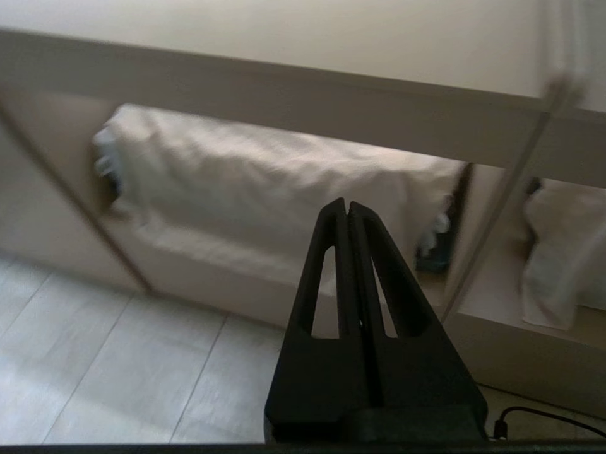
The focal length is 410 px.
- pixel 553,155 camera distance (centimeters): 43.6
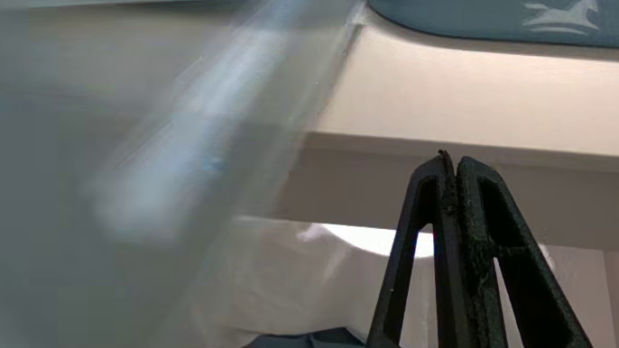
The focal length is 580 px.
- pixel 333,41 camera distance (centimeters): 43.3
